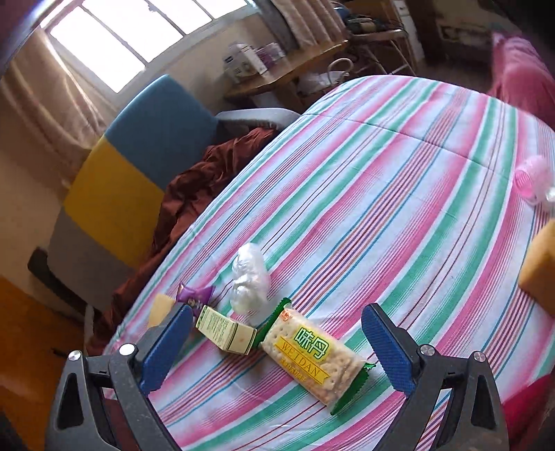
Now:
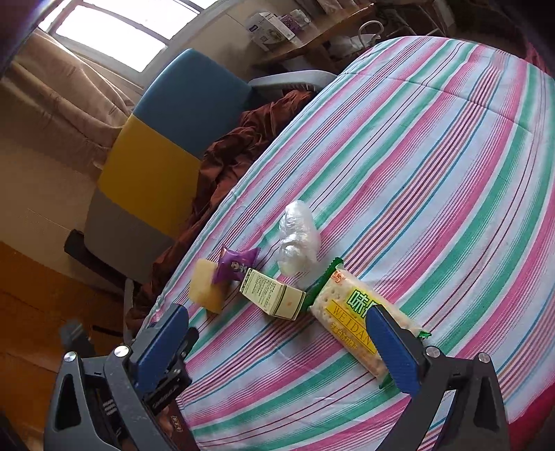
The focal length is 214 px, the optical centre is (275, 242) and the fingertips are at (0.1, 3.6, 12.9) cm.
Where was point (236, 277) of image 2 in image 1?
[192, 313]
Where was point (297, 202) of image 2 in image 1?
[250, 244]
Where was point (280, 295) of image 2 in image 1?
[232, 332]
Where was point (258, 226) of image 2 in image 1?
[214, 264]
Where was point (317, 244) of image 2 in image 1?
[267, 285]
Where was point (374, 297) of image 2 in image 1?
[320, 334]
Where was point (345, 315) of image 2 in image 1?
[293, 350]
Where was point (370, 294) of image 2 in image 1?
[315, 331]
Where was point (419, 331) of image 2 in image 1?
[363, 363]
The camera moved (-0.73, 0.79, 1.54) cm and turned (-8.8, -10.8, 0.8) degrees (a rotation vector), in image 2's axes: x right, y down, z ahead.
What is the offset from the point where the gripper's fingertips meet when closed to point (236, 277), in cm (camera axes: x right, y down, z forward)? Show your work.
Match in image 1: (192, 313)
Lens distortion: small
Without the rotation = (192, 313) rotated by (8.8, 10.8, -0.8) degrees = (239, 276)
Disparity in x = 239 - 236 = 3 px, too small to triangulate
Estimated depth ≈ 26.4 cm
Right of the camera ≈ -5.0 cm
Down from the camera ≈ 4.4 cm
From the fingertips = (right, down, depth) - fingertips = (-5.0, 4.4, 26.4) - (0.1, 3.6, 12.9) = (-5.1, 0.8, 13.5) cm
Would the fingertips close on that exact spot? no
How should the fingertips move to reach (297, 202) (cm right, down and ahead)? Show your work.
Match in image 1: (250, 244)
Lens distortion: small
Without the rotation = (250, 244) rotated by (8.8, 10.8, -0.8) degrees = (290, 211)
Disparity in y = 211 - 202 = 9 px, too small to triangulate
Estimated depth ≈ 21.4 cm
Right of the camera ≈ 2.2 cm
Down from the camera ≈ -4.2 cm
From the fingertips = (right, down, depth) - fingertips = (2.2, -4.2, 21.4) - (0.1, 3.6, 12.9) = (2.1, -7.8, 8.5) cm
Would the fingertips close on that exact spot? no
